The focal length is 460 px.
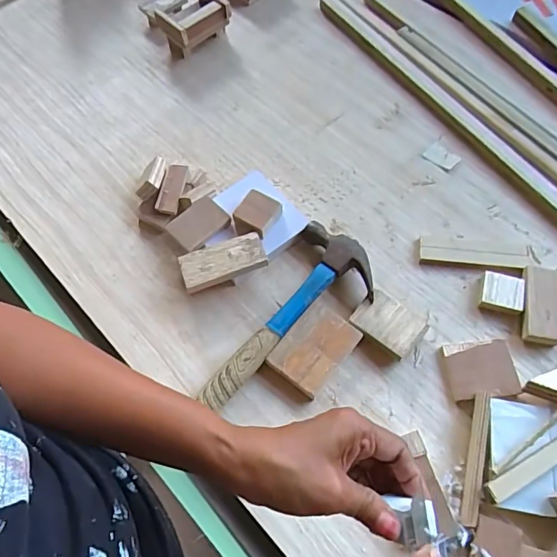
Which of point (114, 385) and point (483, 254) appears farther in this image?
point (483, 254)

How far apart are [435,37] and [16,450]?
71.9cm

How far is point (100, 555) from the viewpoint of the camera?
0.798 feet

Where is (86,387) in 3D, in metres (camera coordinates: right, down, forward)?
(-0.119, 0.068, 0.285)

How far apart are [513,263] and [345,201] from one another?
199 millimetres

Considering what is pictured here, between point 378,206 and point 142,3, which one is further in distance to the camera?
point 142,3

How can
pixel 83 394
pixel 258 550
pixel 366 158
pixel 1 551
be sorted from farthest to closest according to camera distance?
1. pixel 366 158
2. pixel 258 550
3. pixel 83 394
4. pixel 1 551

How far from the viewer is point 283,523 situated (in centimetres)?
40.4

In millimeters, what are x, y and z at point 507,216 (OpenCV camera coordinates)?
(270, -73, 540)

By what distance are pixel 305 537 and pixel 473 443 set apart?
17.0 cm

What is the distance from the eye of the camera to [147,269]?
51.9 centimetres

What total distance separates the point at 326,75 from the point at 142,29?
30.1 centimetres

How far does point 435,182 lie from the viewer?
22.29 inches

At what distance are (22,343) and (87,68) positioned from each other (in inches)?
20.35

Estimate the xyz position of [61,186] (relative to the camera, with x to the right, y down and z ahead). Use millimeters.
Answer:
(-271, -116, 574)

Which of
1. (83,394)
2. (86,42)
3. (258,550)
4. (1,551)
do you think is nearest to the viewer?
(1,551)

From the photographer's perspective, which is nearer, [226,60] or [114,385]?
[114,385]

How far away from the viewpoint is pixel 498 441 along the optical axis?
1.349 ft

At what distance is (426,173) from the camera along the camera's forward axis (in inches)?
22.43

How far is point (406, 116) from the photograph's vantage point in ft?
2.016

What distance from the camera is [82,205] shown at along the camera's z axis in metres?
0.563

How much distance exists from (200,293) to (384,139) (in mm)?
315

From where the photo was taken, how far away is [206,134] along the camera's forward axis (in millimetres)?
608
